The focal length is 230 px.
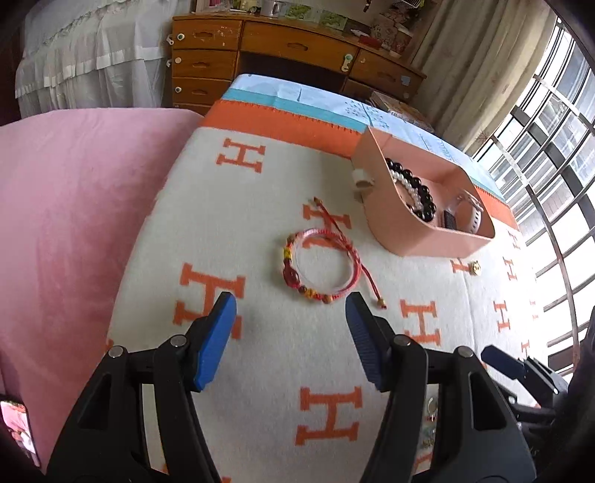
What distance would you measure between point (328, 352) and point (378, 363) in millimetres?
82

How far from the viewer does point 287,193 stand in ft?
0.68

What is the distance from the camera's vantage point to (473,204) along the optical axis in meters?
0.19

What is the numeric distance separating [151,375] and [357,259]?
0.17m

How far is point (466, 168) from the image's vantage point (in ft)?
1.27

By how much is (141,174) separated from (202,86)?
86.0 cm

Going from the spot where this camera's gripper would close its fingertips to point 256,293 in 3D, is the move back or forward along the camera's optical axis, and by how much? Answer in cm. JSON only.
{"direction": "forward", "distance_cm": 2.4}

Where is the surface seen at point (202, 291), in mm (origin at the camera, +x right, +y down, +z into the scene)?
(-61, 40, 146)

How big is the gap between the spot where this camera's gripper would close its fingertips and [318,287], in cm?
4.2

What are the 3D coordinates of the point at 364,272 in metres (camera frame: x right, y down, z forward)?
(0.062, 0.033, 0.183)

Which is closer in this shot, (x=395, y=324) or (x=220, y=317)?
(x=220, y=317)

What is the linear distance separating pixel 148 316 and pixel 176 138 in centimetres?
39.2

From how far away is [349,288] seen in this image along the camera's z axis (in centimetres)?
16.8

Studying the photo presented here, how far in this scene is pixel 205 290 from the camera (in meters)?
0.15

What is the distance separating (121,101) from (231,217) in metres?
1.24

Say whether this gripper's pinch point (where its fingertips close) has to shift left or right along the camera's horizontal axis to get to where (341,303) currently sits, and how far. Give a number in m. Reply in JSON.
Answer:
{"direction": "right", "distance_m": 0.038}

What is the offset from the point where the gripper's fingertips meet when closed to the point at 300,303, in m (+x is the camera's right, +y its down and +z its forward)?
(0.007, 0.015, 0.027)

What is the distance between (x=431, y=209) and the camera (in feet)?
0.73

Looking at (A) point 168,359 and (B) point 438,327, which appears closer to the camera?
(A) point 168,359

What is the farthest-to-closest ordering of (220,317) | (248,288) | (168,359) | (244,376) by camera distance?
(248,288), (244,376), (220,317), (168,359)

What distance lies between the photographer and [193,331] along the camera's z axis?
8.2 centimetres

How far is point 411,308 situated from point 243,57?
3.678 feet

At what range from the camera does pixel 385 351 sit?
0.07 m

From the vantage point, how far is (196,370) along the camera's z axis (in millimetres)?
63

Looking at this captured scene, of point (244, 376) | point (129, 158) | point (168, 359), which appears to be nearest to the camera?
point (168, 359)

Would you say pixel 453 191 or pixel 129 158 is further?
pixel 129 158

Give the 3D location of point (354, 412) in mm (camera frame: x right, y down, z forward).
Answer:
(44, 127, 120)
